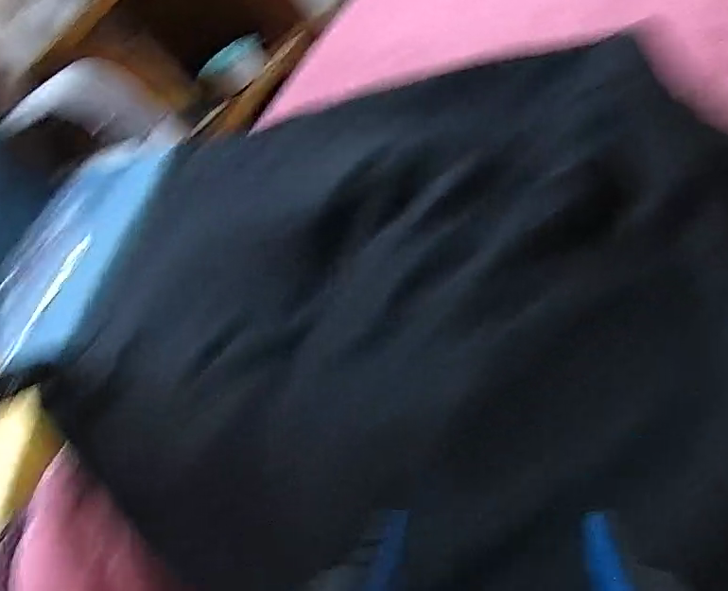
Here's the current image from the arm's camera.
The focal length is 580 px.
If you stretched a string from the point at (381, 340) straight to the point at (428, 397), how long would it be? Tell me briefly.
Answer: They're about 2.9 centimeters apart.
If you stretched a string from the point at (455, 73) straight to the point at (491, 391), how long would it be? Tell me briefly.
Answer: They're about 15.1 centimeters apart.
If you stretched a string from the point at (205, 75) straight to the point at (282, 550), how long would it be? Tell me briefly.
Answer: They're about 126.9 centimeters apart.
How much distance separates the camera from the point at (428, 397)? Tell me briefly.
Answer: Depth: 16.2 centimeters.
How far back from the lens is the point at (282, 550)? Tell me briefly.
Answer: Looks like 16.5 centimeters.
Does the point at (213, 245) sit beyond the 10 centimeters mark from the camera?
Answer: yes
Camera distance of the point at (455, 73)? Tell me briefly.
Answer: 24.1 centimeters from the camera.
